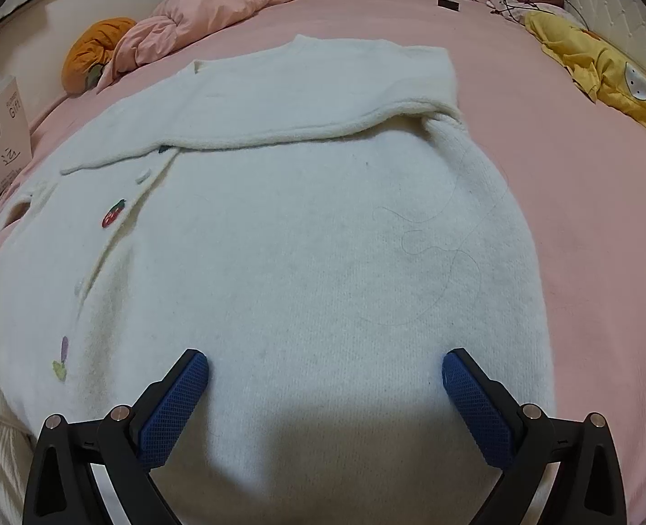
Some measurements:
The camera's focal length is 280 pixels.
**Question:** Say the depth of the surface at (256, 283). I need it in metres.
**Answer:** 0.12 m

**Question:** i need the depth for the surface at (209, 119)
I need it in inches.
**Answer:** 8 in

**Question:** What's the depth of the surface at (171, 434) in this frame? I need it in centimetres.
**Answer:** 7 cm

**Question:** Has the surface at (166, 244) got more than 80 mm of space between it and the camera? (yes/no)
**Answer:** yes

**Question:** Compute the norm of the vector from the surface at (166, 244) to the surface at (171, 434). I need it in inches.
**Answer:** 4 in

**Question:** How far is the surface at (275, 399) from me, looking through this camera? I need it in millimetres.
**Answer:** 92 mm

